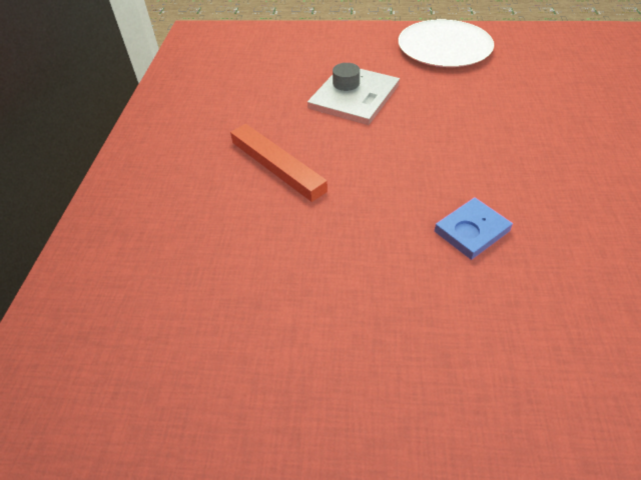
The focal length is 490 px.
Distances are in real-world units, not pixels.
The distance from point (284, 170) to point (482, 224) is 264 millimetres.
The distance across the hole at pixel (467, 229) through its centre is 30 millimetres.
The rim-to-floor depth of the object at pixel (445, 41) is 11 millimetres.
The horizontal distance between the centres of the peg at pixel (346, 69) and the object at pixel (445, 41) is 223 millimetres.
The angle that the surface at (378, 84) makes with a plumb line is 90°.
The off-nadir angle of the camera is 41°.
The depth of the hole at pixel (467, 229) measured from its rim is 5 millimetres.
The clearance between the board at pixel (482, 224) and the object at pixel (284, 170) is 152 millimetres.
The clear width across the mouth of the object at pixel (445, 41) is 167 millimetres.
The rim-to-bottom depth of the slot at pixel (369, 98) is 8 millimetres.
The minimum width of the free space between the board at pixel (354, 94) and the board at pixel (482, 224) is 215 millimetres.
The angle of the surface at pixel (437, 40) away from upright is 90°.
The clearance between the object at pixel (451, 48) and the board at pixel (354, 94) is 65 millimetres.
